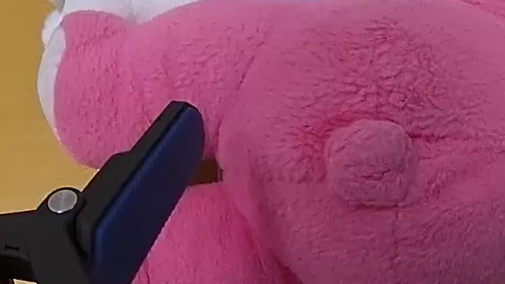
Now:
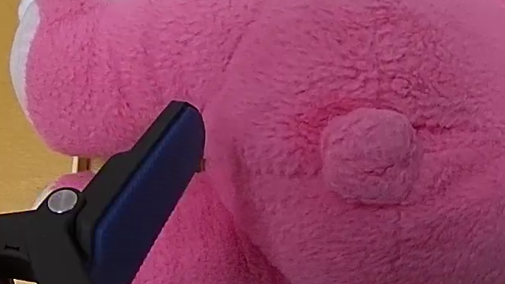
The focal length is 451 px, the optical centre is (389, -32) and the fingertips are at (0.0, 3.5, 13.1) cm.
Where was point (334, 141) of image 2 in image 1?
[337, 150]
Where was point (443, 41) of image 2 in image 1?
[437, 58]
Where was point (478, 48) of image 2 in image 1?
[472, 63]
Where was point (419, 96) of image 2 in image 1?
[415, 108]
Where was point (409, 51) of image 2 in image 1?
[405, 68]
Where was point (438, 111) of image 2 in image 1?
[433, 122]
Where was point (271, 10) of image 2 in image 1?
[280, 33]
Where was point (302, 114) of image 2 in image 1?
[309, 126]
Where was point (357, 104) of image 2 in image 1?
[358, 116]
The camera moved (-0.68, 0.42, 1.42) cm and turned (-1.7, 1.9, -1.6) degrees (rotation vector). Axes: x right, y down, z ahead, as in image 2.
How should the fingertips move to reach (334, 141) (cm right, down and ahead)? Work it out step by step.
In image 1: (337, 150)
Lens distortion: too large to triangulate
Depth by eye: about 11.5 cm
Right of the camera: about -1.5 cm
Down from the camera: about 4.7 cm
Offset = (right, down, depth) - fingertips = (-1.5, 4.7, 11.5) - (0.0, 3.5, 13.1) = (-1.5, 1.2, -1.6) cm
Is that point where the fingertips would close? yes
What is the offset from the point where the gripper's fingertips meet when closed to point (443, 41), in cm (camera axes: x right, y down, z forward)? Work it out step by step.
In image 1: (437, 58)
Lens distortion: small
Corrected for the turn = (437, 58) rotated by (1.7, -1.9, 1.6) degrees = (419, 45)
Shift in x = 419 - 443 = -24 px
Pixels from centre = 419 - 389 = 30 px
Depth = (focal length * move right - pixels from centre * move ahead) / shift = (451 * (-0.68) - 30 * 1.42) / (-24) = (-306.68 - 42.6) / (-24) = -349.28 / (-24) = 14.6 cm
Right of the camera = (x - centre x) * depth / focal length = (443 - 389) * 14.6 / 451 = 1.7 cm
Down from the camera = (y - centre y) * depth / focal length = (41 - (-32)) * 14.6 / 451 = 2.4 cm
Offset = (right, down, depth) - fingertips = (1.7, 2.4, 14.6) - (0.0, 3.5, 13.1) = (1.7, -1.1, 1.5) cm
Is that point where the fingertips would close? no
